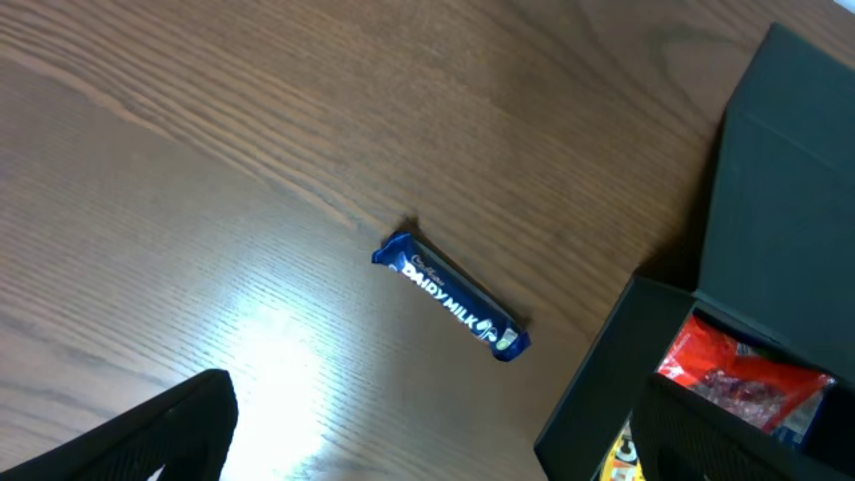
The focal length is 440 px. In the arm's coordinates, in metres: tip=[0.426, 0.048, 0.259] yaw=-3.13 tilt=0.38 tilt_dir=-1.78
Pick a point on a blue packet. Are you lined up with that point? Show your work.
Blue packet: at (405, 253)
Going straight down, the gripper lands at: (400, 258)
Offset right in the image ≈ 0.003 m
Offset up in the image ≈ 0.004 m
Image right, in the arm's axes = (cos(yaw), sin(yaw)) = (cos(-3.13), sin(-3.13)) = (-1.000, -0.012)
Image up, in the arm's axes = (-sin(yaw), cos(yaw)) = (0.012, -1.000)
Move = offset right · image right + offset up · image up = 0.003 · (-1.000, -0.012) + 0.004 · (0.012, -1.000) = (-0.003, -0.004) m
Goal = tip + move = (0.426, 0.048) + (-0.003, -0.004) = (0.423, 0.044) m
Length of the move = √((-0.003)² + (-0.004)²) = 0.005 m
Lined up (within 0.02 m)? 0.005 < 0.02, so yes
